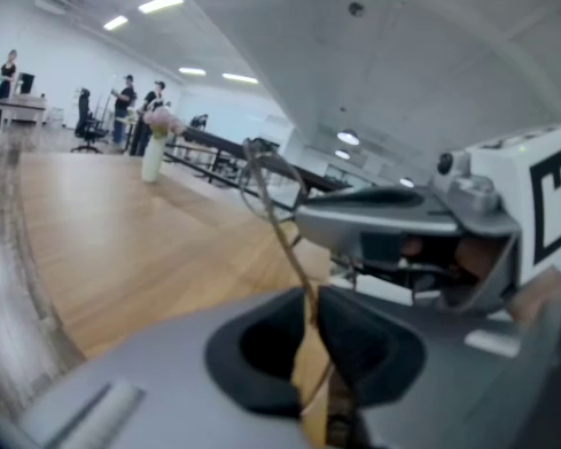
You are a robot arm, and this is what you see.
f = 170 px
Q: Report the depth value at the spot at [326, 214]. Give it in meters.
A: The spot at [326, 214] sits about 0.099 meters away.
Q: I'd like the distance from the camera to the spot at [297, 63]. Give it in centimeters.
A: Roughly 232.6 centimeters.
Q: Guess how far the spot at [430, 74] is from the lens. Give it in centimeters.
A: I'd estimate 161.6 centimeters.
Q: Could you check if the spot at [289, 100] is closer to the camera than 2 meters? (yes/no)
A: No
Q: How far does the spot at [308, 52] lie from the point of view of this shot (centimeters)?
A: Somewhere near 222.6 centimeters.
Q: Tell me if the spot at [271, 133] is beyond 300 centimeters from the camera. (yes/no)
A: Yes
